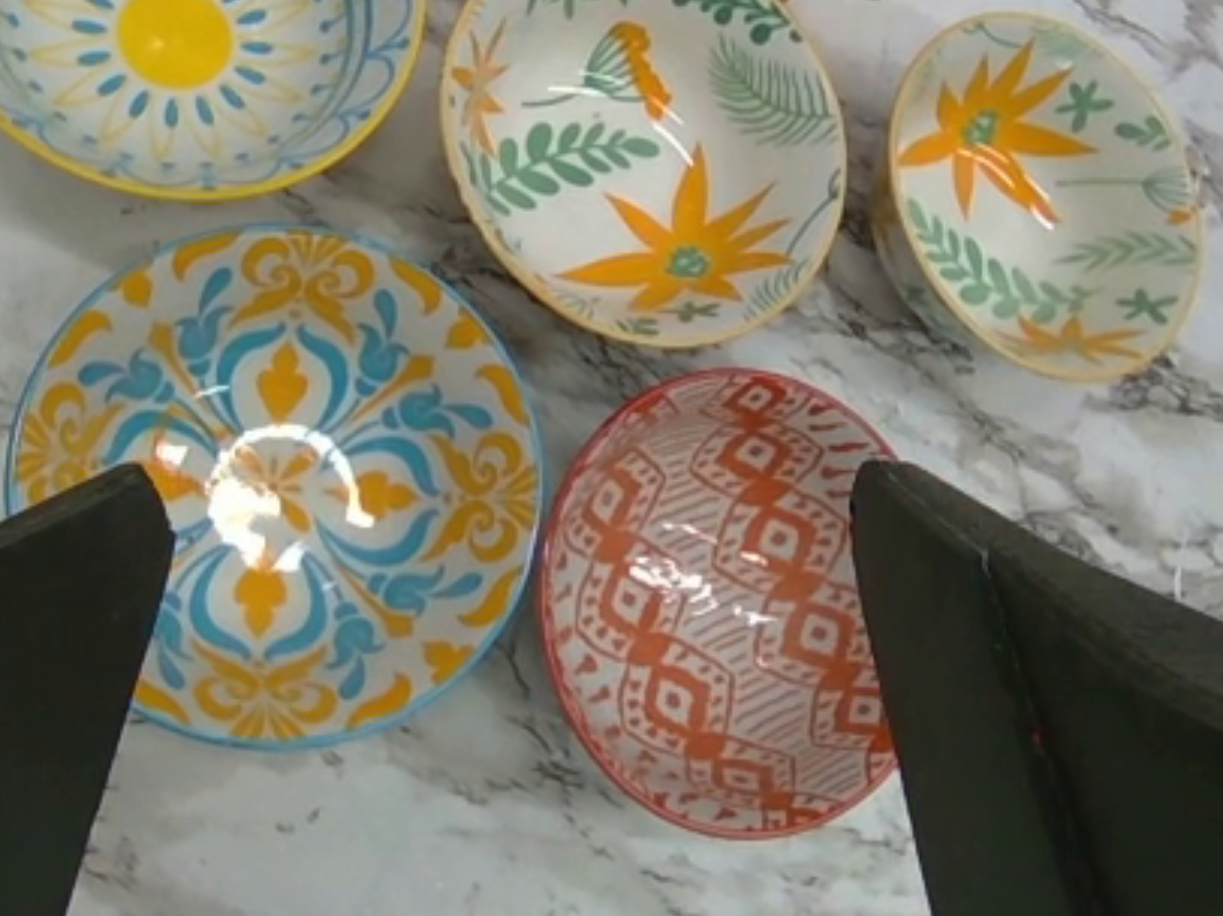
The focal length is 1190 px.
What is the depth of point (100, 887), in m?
0.288
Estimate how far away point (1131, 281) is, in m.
0.394
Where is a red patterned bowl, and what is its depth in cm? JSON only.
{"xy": [712, 664], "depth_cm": 34.2}
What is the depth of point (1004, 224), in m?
0.417
